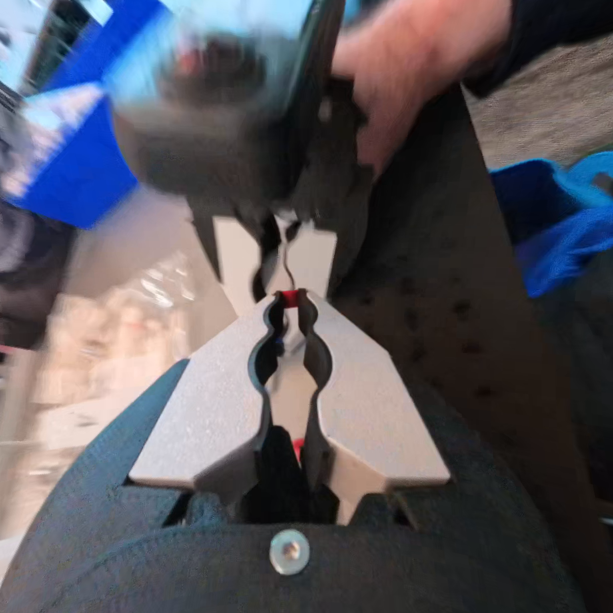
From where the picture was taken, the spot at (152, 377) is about three hundred nine millimetres away.
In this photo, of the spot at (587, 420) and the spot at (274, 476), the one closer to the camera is the spot at (274, 476).
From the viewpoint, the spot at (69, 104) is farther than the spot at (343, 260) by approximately two hundred ninety-two millimetres.
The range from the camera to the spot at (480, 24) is one hundred eighty millimetres.
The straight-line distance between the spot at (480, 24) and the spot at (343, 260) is one hundred thirty-eight millimetres.
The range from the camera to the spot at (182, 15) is seventy-six millimetres.
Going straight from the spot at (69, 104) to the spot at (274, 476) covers five hundred seventy-nine millimetres.
